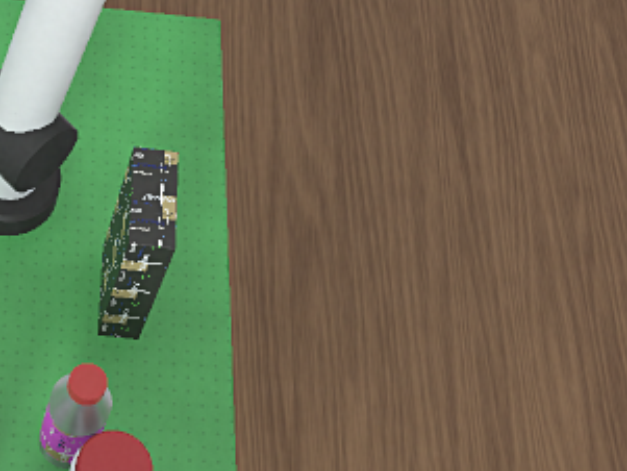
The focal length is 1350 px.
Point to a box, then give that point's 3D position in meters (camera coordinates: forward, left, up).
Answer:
(138, 242), at (1.051, 0.137, -0.006)

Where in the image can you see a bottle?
(73, 413)

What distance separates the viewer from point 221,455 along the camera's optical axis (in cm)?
117.9

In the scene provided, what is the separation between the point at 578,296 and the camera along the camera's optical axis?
243.7 centimetres

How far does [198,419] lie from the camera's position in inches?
46.77

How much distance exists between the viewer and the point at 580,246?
98.01 inches

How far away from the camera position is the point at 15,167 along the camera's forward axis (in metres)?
1.113
